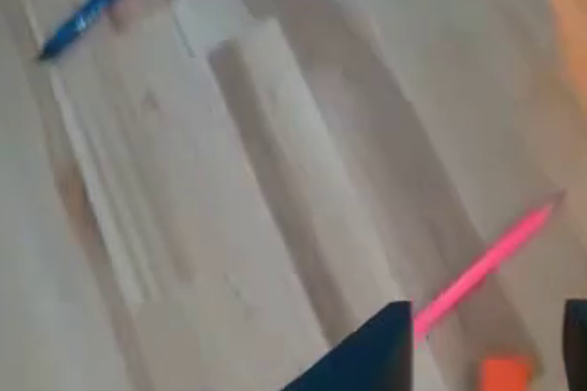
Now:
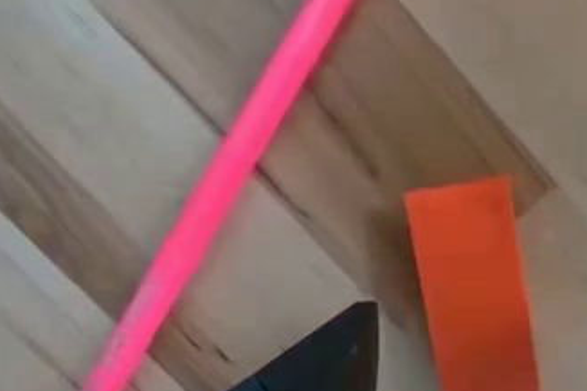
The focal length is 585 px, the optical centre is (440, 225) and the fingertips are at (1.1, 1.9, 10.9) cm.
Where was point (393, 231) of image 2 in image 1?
[474, 375]
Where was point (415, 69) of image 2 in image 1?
[500, 307]
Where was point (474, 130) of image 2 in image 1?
[518, 337]
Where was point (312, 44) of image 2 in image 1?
[462, 288]
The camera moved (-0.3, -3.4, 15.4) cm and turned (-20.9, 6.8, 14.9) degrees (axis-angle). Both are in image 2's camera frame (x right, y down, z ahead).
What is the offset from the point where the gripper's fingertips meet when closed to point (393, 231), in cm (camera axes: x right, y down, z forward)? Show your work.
In image 1: (474, 375)
Lens distortion: small
Corrected for the turn = (474, 375) rotated by (20.9, -6.8, -14.9) degrees = (414, 156)
Parallax in y = 156 - 231 = -75 px
Pixels from centre = 156 - 225 = -69 px
Depth = (focal length · move down - pixels from centre · move ahead) / parallax = (585 · (-3.4) - (-69) · 15.4) / (-75) = (-1989 - (-1062.6)) / (-75) = -926.4 / (-75) = 12.4 cm
Right of the camera = (x - centre x) · depth / focal length = (393 - 440) · 12.4 / 585 = -1.0 cm
Down from the camera = (y - centre y) · depth / focal length = (231 - 225) · 12.4 / 585 = 0.1 cm
Offset = (right, down, depth) - fingertips = (-1.0, 0.1, 12.4) - (1.1, 1.9, 10.9) = (-2.1, -1.8, 1.5) cm
If I closed now, would that point be between the fingertips? no
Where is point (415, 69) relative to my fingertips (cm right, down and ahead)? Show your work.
In image 1: (500, 307)
Lens distortion: small
Corrected for the turn = (500, 307) rotated by (20.9, -6.8, -14.9) degrees = (422, 84)
Parallax in y = 84 - 69 = 15 px
Pixels from centre = 84 - 225 = -141 px
Depth = (focal length · move down - pixels from centre · move ahead) / parallax = (585 · (-3.4) - (-141) · 15.4) / 15 = (-1989 - (-2171.4)) / 15 = 182.4 / 15 = 12.2 cm
Right of the camera = (x - centre x) · depth / focal length = (415 - 440) · 12.2 / 585 = -0.5 cm
Down from the camera = (y - centre y) · depth / focal length = (69 - 225) · 12.2 / 585 = -3.3 cm
Offset = (right, down, depth) - fingertips = (-0.5, -3.3, 12.2) - (1.1, 1.9, 10.9) = (-1.6, -5.2, 1.3) cm
If I closed now, would that point be between the fingertips? no
